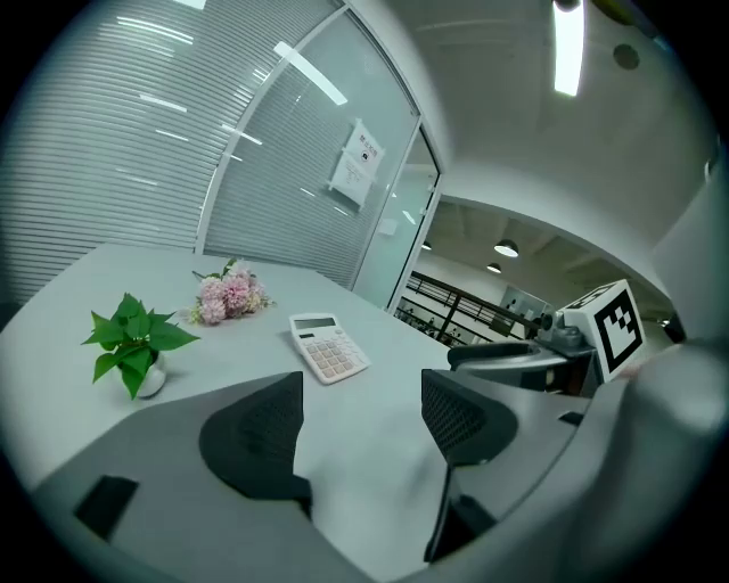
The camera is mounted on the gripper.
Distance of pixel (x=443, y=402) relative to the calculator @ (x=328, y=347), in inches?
approx. 10.7in
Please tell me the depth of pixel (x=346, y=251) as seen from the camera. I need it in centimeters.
approx. 128.7cm
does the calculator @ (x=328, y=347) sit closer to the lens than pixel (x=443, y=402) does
nope
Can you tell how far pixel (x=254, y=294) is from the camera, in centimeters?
approx. 34.0cm
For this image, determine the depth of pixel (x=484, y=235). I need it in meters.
approx. 3.625m
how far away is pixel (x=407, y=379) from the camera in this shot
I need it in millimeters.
approx. 324mm
